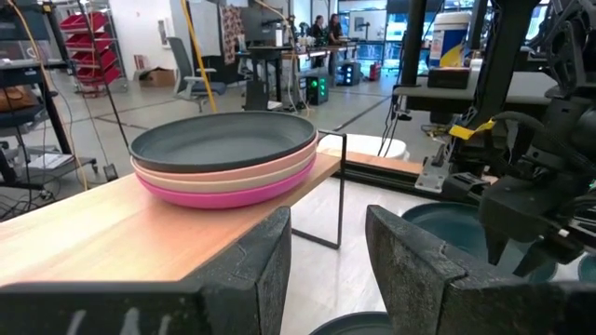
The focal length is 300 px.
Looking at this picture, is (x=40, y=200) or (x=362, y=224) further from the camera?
(x=40, y=200)

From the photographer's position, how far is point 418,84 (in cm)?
92.4

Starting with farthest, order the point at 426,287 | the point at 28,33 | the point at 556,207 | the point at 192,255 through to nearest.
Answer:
the point at 28,33 → the point at 556,207 → the point at 192,255 → the point at 426,287

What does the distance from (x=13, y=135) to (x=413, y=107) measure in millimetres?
3130

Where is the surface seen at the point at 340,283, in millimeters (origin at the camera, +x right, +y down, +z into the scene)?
(53, 149, 398)

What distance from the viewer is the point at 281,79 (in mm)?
4175

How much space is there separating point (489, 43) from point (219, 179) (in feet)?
1.542

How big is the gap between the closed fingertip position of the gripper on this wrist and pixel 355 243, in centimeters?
38.2

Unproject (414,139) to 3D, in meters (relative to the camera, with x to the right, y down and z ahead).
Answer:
(1.239, -0.343, 3.264)

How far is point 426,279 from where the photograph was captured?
0.208 ft

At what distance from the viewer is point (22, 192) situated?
85.48 inches

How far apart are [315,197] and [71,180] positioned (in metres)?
2.582

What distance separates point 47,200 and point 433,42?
2.542 m

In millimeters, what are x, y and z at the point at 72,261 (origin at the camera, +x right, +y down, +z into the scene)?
(-174, 70, 227)

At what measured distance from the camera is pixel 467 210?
46.9cm

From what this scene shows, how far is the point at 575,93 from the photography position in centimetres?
25.4

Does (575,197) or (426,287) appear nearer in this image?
(426,287)

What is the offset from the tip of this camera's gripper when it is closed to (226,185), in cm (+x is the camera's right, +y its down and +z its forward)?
(-7.2, -0.7, 14.4)

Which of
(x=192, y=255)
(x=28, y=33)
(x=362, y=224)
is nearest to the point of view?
(x=192, y=255)

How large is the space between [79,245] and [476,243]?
0.488 m

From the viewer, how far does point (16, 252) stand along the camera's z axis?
237 millimetres

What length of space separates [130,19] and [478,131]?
21.481 feet

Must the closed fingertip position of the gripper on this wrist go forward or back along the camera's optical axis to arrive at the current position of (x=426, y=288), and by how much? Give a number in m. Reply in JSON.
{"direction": "back", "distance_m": 0.046}

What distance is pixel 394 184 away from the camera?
24.51 inches

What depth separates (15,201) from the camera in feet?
6.755

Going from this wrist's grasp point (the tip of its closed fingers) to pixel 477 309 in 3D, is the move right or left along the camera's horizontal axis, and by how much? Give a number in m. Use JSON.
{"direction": "right", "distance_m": 0.018}
